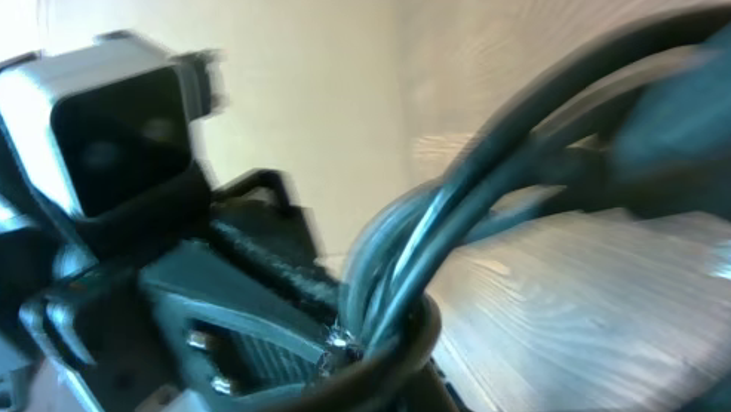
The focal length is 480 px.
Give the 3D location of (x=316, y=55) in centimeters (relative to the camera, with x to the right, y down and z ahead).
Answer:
(-9.6, -29.9, 95.0)

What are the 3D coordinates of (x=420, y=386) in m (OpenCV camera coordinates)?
(0.009, 0.028, 0.074)

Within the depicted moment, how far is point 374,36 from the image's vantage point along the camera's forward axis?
0.965 meters

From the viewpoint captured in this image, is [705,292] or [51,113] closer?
[51,113]

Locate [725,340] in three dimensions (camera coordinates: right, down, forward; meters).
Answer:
(0.209, 0.078, 0.268)

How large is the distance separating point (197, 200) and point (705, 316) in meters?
0.294

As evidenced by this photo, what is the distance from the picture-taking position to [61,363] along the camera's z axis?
0.151 metres

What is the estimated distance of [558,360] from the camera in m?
0.453

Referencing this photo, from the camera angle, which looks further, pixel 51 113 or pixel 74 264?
pixel 74 264

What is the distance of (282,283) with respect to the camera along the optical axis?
0.152 metres

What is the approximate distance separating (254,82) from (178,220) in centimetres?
81.8

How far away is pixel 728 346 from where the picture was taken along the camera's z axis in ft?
0.873

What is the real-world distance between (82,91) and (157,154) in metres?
0.031

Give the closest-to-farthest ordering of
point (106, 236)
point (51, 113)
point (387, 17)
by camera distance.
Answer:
point (51, 113) → point (106, 236) → point (387, 17)

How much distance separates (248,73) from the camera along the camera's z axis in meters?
0.929

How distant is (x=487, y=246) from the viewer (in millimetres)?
608

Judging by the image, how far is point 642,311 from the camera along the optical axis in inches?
13.17

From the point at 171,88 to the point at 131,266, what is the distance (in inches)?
2.20

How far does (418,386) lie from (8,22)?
105.0cm

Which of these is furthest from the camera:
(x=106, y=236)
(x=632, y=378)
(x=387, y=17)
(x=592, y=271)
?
(x=387, y=17)

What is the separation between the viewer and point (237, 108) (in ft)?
3.066

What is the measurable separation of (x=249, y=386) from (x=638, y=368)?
30.3 centimetres

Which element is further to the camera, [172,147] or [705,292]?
[705,292]
